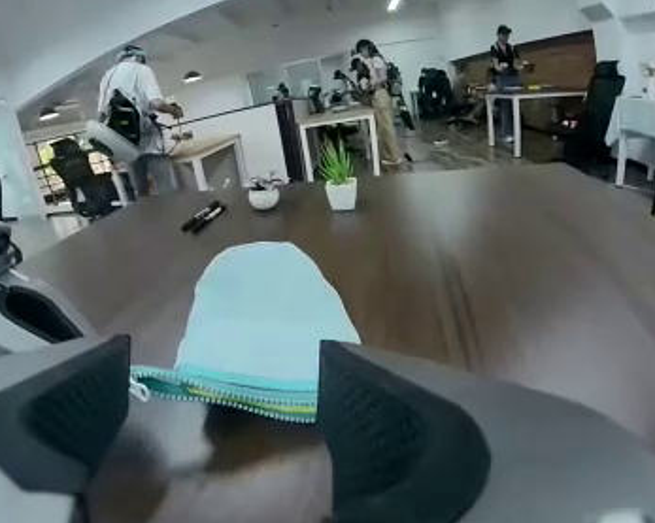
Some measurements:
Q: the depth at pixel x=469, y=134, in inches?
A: Roughly 161.9 inches
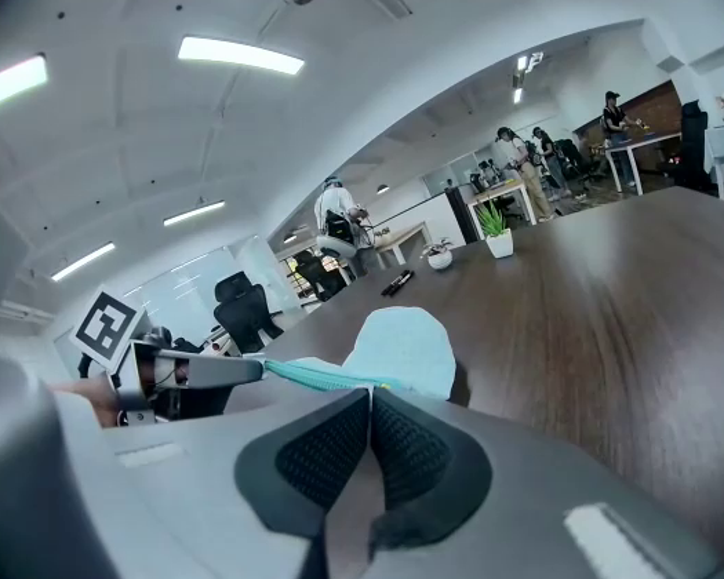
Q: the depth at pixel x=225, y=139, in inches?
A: Roughly 105.7 inches
